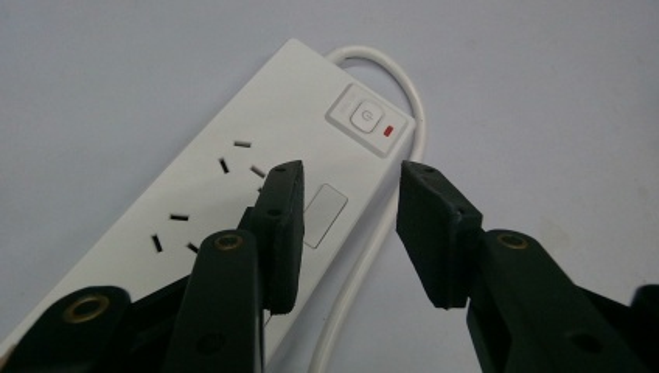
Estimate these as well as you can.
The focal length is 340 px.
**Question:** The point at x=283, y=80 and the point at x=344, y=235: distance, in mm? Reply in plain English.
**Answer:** It's about 86 mm.

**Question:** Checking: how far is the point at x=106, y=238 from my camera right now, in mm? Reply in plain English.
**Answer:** 138 mm from the camera.

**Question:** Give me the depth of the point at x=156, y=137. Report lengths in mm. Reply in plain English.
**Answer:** That's 178 mm.

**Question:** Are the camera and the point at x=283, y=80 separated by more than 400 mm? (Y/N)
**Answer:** N

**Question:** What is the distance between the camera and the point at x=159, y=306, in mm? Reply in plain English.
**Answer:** It's 67 mm away.

